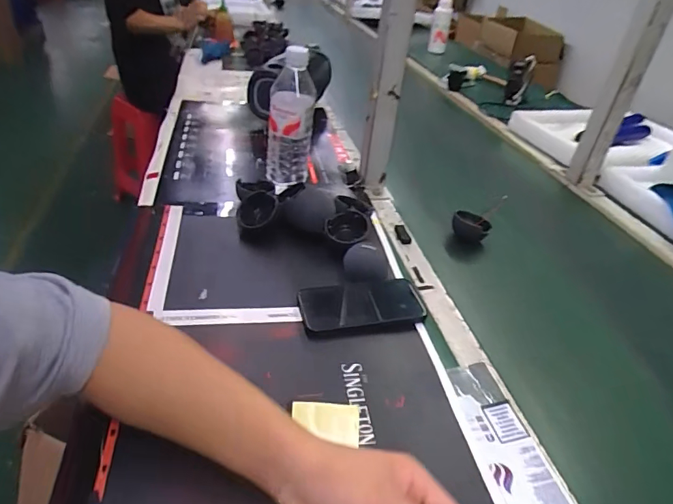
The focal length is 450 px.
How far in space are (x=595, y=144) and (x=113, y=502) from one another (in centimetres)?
92.8

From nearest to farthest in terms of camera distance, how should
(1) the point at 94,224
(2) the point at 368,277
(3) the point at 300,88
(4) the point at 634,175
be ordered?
(2) the point at 368,277 < (3) the point at 300,88 < (4) the point at 634,175 < (1) the point at 94,224

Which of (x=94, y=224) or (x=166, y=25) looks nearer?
(x=166, y=25)

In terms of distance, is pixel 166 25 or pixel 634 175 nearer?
pixel 634 175

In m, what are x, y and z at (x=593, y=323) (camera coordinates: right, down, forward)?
(0.363, 0.102, 0.642)

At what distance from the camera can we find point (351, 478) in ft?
0.963

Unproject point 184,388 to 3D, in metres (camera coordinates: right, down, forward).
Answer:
(-0.117, 0.105, 0.349)

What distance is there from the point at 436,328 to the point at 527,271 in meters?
0.233

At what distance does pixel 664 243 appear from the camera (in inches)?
29.12

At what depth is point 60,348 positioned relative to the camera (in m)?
0.342

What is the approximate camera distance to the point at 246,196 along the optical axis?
2.207 ft

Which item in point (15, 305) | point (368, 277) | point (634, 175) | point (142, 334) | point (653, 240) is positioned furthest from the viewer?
point (634, 175)

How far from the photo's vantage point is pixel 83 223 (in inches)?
76.07

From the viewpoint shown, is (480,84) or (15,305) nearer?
(15,305)

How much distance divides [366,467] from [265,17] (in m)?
1.919

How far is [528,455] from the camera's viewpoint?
1.336ft

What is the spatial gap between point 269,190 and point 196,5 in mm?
1309

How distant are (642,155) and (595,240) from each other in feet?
1.112

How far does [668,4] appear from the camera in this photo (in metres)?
0.738

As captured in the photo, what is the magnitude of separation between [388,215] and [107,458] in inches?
20.46

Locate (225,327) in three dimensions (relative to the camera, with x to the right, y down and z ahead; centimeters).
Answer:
(-12.3, 8.4, 50.7)

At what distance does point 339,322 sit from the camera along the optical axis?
19.91 inches

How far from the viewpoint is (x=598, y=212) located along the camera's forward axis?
0.874 meters
